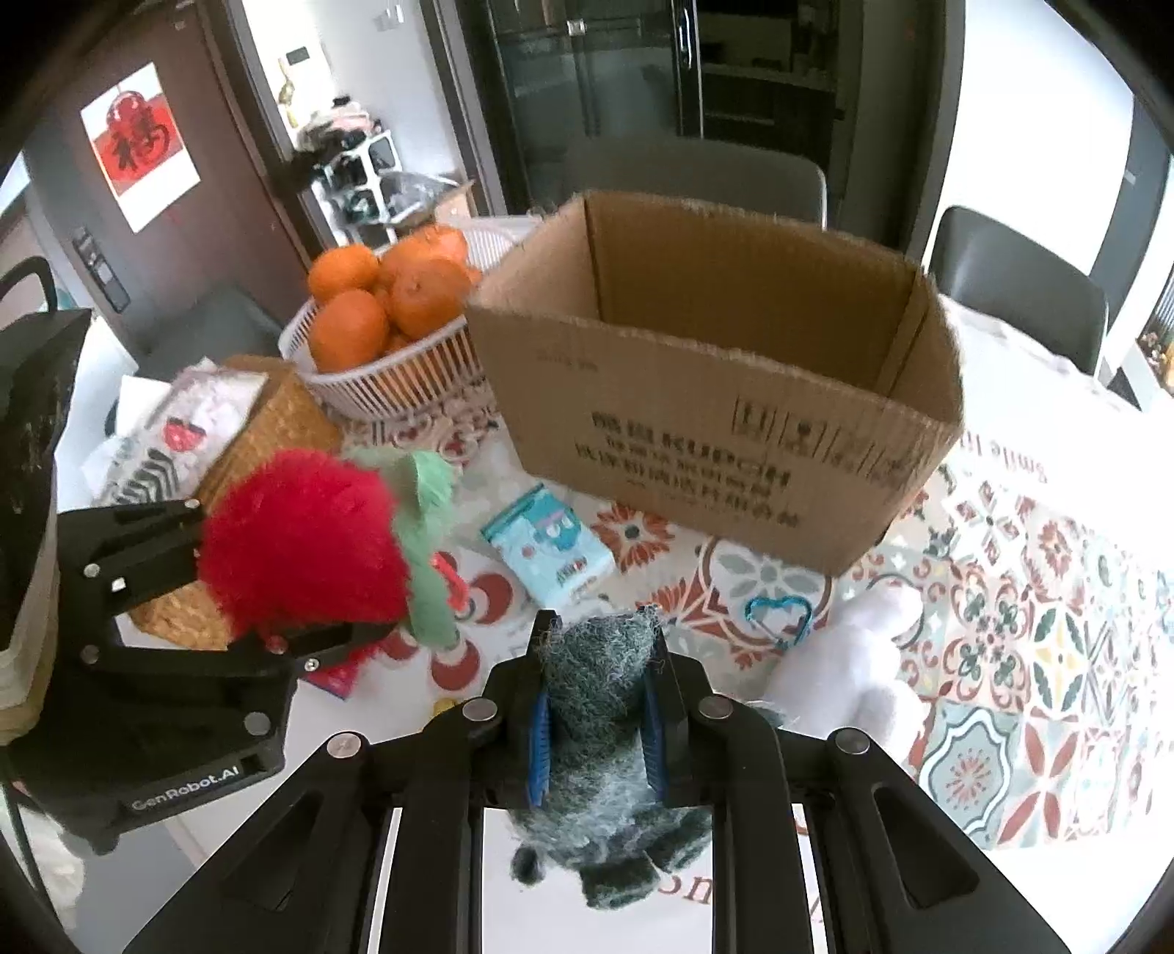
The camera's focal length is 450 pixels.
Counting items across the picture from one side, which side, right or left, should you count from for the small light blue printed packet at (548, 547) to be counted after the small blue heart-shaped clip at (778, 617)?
Right.
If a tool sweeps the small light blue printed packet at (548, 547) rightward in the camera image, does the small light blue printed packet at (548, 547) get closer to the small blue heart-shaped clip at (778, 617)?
Yes.
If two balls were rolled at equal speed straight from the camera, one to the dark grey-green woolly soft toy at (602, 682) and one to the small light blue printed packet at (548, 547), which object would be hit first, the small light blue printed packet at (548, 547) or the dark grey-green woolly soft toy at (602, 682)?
The dark grey-green woolly soft toy.
